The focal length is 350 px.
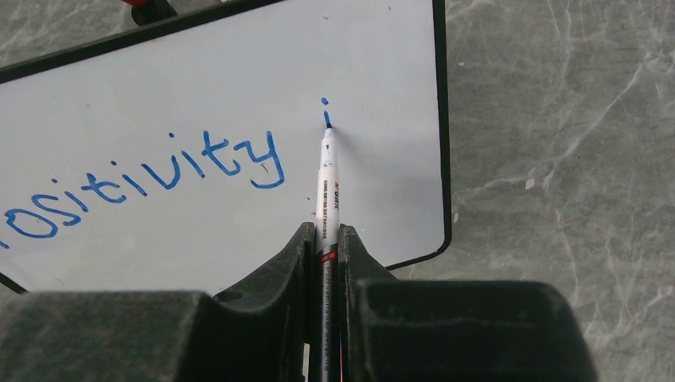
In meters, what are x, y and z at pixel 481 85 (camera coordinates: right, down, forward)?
(0.134, -0.101, 0.335)

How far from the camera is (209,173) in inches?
7.64

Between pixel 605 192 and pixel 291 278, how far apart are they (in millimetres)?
334

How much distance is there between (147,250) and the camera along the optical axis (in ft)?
0.730

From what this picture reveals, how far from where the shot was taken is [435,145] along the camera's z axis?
0.207m

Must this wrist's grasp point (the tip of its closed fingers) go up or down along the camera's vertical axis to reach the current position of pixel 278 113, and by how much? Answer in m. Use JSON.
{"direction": "up", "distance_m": 0.058}

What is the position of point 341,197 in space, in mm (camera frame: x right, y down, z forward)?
(-1, 5, 221)

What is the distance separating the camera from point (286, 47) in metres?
0.158

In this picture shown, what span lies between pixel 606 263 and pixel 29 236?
0.426 meters

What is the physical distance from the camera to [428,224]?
0.825 ft

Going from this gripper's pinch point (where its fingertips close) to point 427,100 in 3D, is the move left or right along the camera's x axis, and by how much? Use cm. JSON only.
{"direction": "right", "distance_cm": 5.1}

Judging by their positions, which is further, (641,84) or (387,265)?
(641,84)

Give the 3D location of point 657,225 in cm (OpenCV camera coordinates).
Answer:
(27.7, 3.2, 30.1)

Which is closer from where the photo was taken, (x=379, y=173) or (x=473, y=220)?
(x=379, y=173)

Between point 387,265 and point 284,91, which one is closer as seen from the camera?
point 284,91

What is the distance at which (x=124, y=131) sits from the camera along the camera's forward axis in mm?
171

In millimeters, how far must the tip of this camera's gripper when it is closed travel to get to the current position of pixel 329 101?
71

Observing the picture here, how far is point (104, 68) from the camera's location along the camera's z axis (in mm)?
152

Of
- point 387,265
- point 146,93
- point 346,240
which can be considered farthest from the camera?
point 387,265

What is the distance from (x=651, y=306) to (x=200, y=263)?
36.5 centimetres

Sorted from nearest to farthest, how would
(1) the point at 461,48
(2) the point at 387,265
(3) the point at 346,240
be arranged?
(3) the point at 346,240, (2) the point at 387,265, (1) the point at 461,48

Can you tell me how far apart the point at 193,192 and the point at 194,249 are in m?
0.049

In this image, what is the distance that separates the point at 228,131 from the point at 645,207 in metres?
0.355

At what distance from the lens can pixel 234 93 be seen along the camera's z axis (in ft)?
0.552

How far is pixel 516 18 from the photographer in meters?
0.347

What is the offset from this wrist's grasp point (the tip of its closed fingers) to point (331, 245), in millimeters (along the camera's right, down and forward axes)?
(1, 3, -17)

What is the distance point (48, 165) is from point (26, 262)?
3.28 inches
